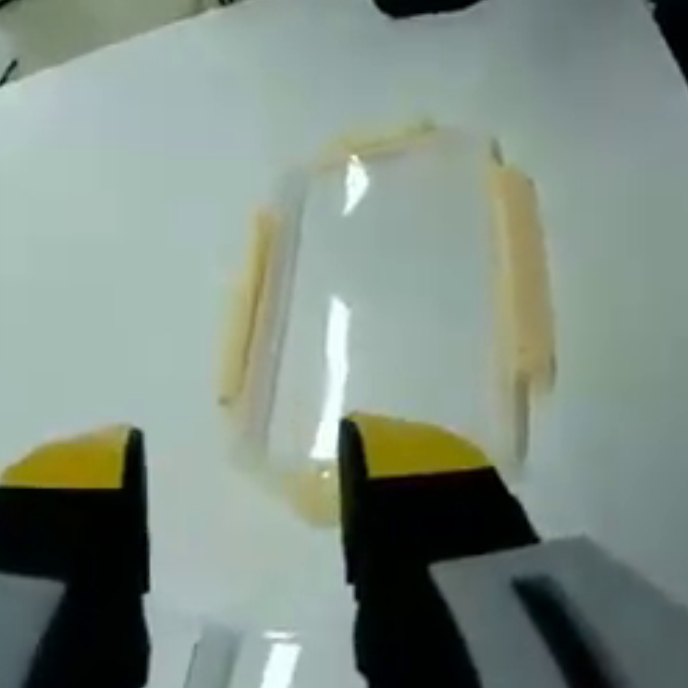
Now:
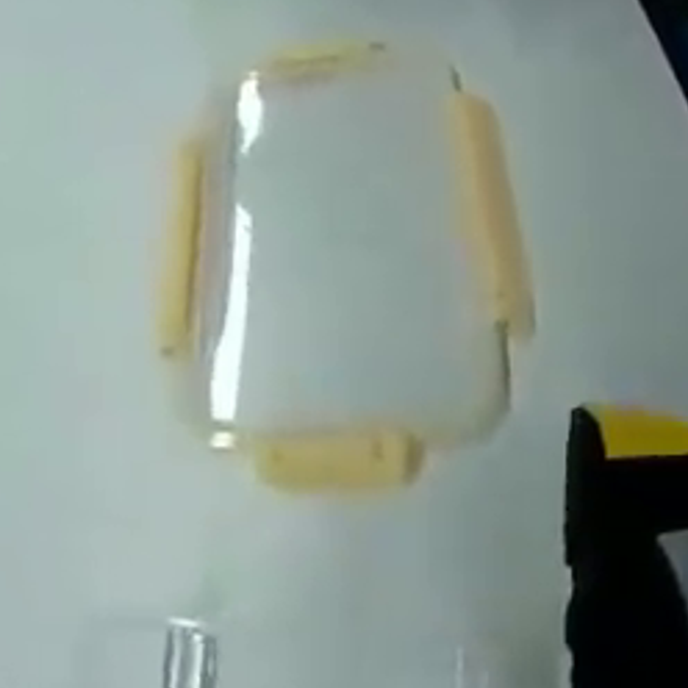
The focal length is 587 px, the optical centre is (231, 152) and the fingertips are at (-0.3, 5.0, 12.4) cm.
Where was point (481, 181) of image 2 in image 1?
[512, 247]
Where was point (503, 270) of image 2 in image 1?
[526, 327]
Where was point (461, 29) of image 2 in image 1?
[508, 108]
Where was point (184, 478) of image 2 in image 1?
[233, 515]
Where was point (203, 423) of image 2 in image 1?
[252, 465]
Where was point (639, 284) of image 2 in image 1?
[661, 343]
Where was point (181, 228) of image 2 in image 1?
[247, 292]
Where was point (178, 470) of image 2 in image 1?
[229, 507]
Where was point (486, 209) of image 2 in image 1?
[515, 272]
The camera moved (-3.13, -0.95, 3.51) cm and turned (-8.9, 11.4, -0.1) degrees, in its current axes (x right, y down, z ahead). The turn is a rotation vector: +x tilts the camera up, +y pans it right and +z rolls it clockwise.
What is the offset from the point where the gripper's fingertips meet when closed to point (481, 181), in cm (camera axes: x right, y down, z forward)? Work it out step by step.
In image 1: (512, 247)
Lens distortion: too large to triangulate
Estimated depth: about 24.7 cm
Right of the camera: about 11.3 cm
Down from the camera: about 1.3 cm
Offset = (right, down, depth) - fingertips = (11.3, 1.3, 24.7) - (-0.3, 5.0, 12.4) = (11.6, -3.7, 12.3) cm
If I closed now, would that point be between the fingertips? no
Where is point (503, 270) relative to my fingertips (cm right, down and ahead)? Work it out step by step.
In image 1: (526, 327)
Lens distortion: too large to triangulate
Estimated depth: about 22.4 cm
Right of the camera: about 11.4 cm
Down from the camera: about 5.0 cm
Offset = (right, down, depth) - fingertips = (11.4, 5.0, 22.4) - (-0.3, 5.0, 12.4) = (11.7, 0.0, 10.0) cm
If I closed now, would that point be between the fingertips? no
